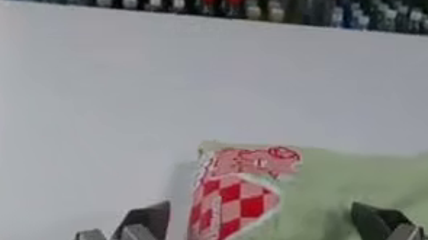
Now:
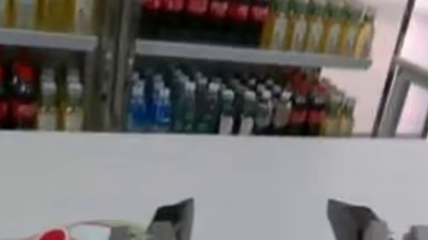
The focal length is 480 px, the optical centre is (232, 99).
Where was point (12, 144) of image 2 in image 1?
[269, 32]
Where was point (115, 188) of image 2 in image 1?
[370, 73]
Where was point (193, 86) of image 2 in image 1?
[394, 14]
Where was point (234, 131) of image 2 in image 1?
out of view
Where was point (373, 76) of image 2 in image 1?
out of view
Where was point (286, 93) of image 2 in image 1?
out of view
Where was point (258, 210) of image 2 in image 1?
out of view
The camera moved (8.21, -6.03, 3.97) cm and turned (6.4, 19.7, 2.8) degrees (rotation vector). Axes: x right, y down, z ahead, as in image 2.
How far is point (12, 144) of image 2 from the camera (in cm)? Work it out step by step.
In image 1: (269, 32)
Lens distortion: small
With the camera's turn undone = (269, 32) rotated by (-6.4, -19.7, -2.8) degrees = (99, 88)
Shift in x = 99 - 12 = 87 px
Pixels from centre = 99 - 232 = -133 px
Depth = (focal length * move right - pixels from centre * move ahead) / shift = (480 * 8.21 - (-133) * 3.97) / 87 = (3940.8 - (-528.01)) / 87 = 4468.81 / 87 = 51.4 cm
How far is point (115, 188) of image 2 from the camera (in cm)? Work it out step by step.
In image 1: (370, 73)
Lens distortion: small
With the camera's turn undone = (370, 73) rotated by (-6.4, -19.7, -2.8) degrees = (201, 125)
Shift in x = 201 - 115 = 86 px
Pixels from centre = 201 - 232 = -31 px
Depth = (focal length * move right - pixels from centre * move ahead) / shift = (480 * 8.21 - (-31) * 3.97) / 86 = (3940.8 - (-123.07)) / 86 = 4063.87 / 86 = 47.3 cm
